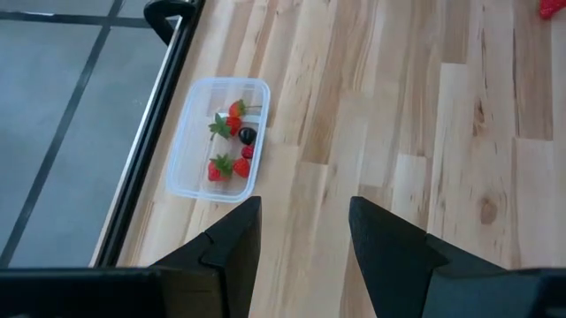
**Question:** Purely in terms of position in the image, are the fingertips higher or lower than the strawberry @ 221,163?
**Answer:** In the image, the fingertips appear lower than the strawberry @ 221,163.

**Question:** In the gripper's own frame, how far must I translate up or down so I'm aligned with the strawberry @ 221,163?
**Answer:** Go 9.0 cm down.

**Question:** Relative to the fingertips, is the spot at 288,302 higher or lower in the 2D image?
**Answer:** The spot at 288,302 is lower in the 2D image.

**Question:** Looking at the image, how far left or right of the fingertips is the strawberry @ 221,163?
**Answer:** Should be 10.4 cm to the left.

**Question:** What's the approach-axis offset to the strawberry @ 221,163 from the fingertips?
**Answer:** About 29.4 cm along the axis.

